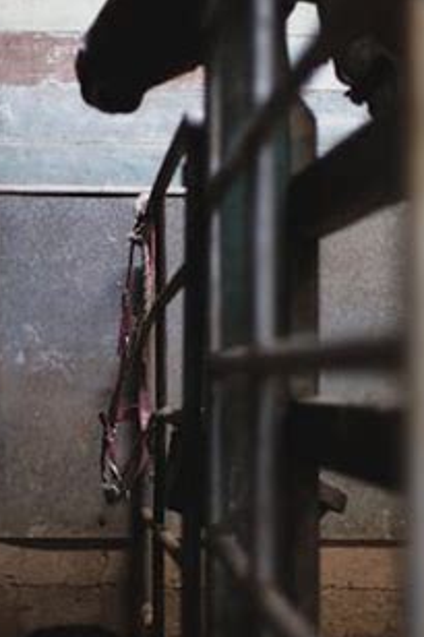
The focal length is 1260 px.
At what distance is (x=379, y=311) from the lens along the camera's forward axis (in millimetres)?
4335

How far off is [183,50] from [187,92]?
66.8 inches

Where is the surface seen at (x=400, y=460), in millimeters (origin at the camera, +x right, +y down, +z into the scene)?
(203, 153, 1373)

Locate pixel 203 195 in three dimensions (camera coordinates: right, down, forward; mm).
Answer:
(-16, -226, 2312)

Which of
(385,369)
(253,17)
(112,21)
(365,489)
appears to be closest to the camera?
(385,369)

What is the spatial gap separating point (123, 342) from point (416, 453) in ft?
9.68

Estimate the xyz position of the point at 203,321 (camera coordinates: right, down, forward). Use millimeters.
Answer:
(-17, 6, 2479)

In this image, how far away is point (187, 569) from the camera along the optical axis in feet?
8.12

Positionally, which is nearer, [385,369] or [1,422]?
[385,369]

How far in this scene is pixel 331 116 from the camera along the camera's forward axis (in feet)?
14.7

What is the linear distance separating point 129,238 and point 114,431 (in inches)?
25.5

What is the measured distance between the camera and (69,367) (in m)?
4.32

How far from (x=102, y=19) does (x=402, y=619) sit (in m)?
2.47

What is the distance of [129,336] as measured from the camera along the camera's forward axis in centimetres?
389

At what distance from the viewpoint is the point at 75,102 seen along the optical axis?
14.4ft

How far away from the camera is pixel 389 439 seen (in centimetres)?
143

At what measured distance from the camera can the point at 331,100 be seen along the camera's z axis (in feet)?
14.7

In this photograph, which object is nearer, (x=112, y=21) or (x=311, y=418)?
(x=311, y=418)

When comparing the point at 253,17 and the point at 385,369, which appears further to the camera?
the point at 253,17

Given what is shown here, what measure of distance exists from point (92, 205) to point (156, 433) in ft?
3.82

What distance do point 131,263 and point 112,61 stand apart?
3.44 feet

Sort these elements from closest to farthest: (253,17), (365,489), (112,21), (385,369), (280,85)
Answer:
1. (385,369)
2. (280,85)
3. (253,17)
4. (112,21)
5. (365,489)

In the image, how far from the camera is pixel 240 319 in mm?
2169
